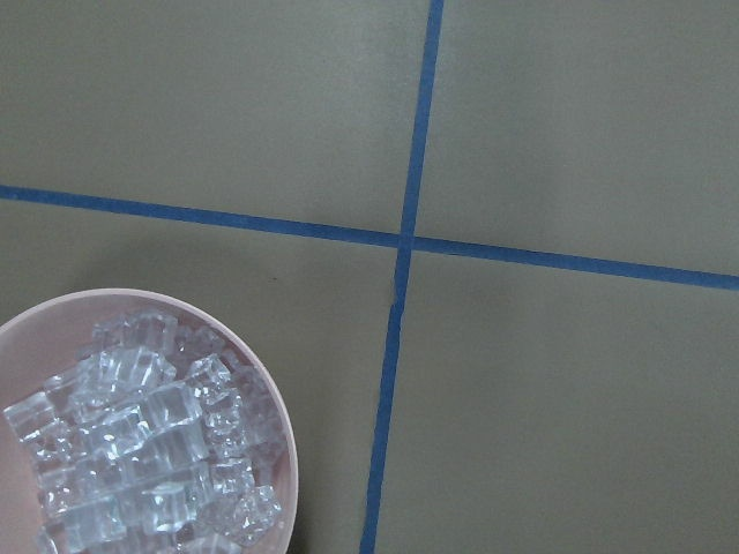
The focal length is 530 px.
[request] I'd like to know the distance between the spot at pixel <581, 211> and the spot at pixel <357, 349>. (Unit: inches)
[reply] 7.4 inches
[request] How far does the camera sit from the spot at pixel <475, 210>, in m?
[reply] 0.383 meters
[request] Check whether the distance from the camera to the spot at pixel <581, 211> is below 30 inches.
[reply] Yes
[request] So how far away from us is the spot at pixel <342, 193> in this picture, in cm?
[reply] 38.7 centimeters
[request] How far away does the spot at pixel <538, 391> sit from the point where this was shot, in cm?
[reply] 37.2 centimeters
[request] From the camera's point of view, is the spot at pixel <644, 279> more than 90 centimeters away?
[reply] No
